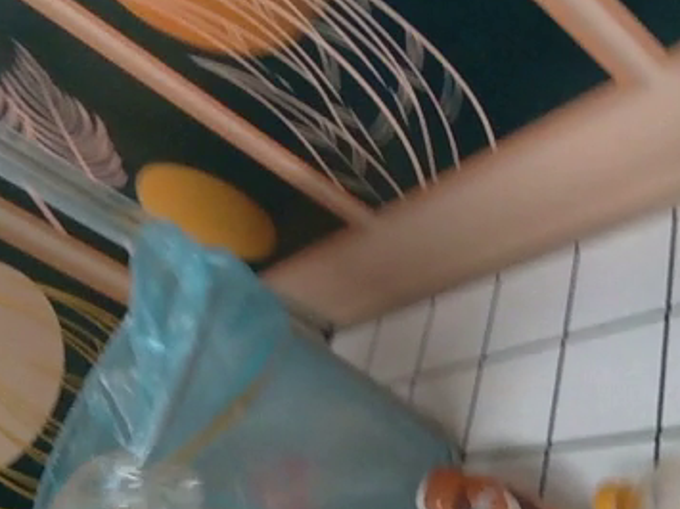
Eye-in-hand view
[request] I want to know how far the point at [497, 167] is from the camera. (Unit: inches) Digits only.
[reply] 27.5
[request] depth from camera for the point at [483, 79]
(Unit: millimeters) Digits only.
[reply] 619
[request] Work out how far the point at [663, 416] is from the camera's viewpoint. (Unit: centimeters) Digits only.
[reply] 51.8
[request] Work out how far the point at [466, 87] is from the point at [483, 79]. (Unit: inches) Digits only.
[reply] 0.7
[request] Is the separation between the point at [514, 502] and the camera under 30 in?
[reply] Yep.
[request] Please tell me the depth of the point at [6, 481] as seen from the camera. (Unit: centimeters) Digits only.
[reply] 80.4
